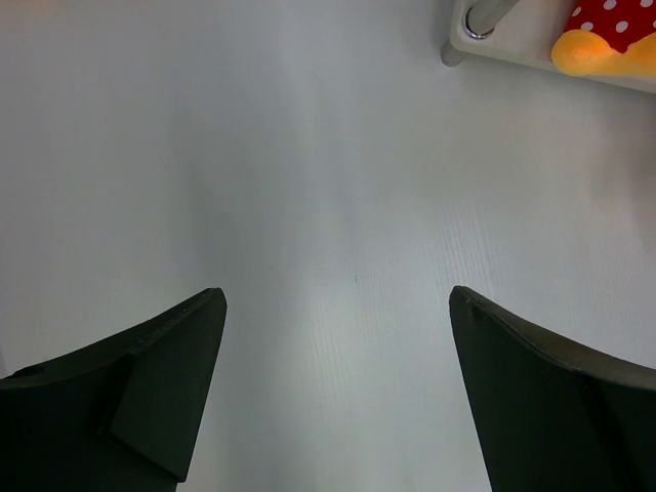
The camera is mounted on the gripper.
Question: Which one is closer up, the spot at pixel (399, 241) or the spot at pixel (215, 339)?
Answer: spot at pixel (215, 339)

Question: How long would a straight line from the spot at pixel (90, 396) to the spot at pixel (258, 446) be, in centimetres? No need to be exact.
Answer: 38

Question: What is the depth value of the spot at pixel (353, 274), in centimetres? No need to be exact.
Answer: 41

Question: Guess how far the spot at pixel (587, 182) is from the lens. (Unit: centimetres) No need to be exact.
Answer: 43

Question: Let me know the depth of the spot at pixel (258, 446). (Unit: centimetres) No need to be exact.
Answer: 41

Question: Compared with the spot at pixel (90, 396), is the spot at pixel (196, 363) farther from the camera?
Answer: Yes

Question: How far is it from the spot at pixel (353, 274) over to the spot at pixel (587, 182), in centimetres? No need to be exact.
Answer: 27

